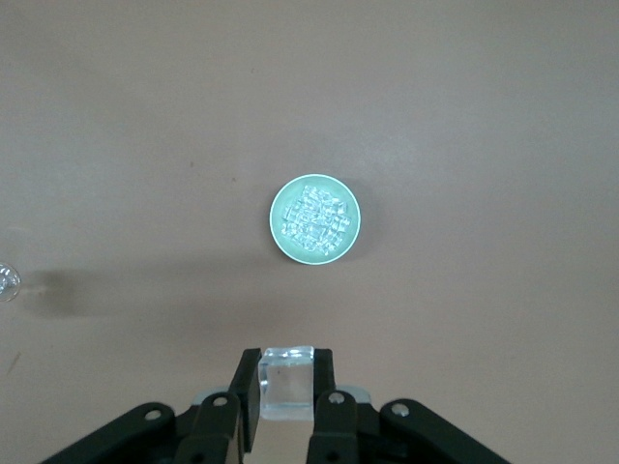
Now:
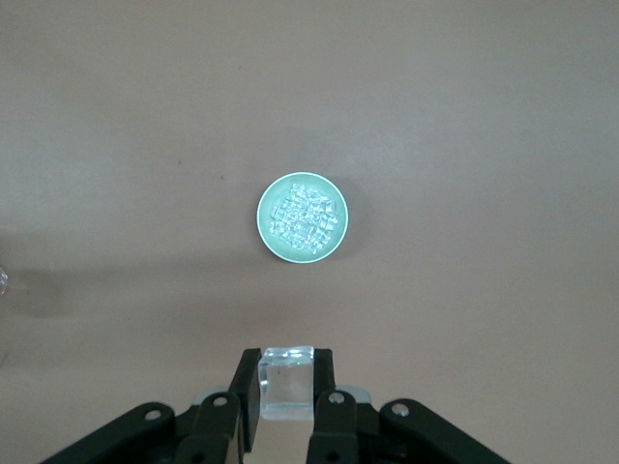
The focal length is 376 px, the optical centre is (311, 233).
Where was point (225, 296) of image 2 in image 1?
[237, 297]
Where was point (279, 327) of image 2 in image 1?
[289, 328]
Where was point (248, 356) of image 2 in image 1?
on the gripper
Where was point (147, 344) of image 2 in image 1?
[158, 345]
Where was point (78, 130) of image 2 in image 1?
[91, 132]
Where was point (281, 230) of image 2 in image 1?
[294, 232]
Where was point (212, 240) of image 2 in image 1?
[223, 241]
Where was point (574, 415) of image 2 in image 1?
[584, 417]
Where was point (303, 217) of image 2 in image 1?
[315, 219]
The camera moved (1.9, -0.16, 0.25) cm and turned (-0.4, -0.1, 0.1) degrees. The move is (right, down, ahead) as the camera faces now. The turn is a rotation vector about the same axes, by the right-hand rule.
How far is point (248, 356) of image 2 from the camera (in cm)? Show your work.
In image 1: it moves with the camera, so can't triangulate
Depth by eye ≈ 15.1 cm
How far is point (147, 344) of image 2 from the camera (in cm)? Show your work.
In image 1: (158, 345)
Lens distortion: small
Without the rotation = (158, 345) rotated by (0.4, 0.1, -0.1) degrees = (159, 342)
Parallax in x = 159 - 147 = 12 px
Pixels from centre = 159 - 311 = -152 px
Depth = (focal length × move right - pixels from centre × move ahead) / parallax = (376 × 1.9 - (-152) × 0.25) / 12 = (714.4 - (-38)) / 12 = 752.4 / 12 = 62.7 cm
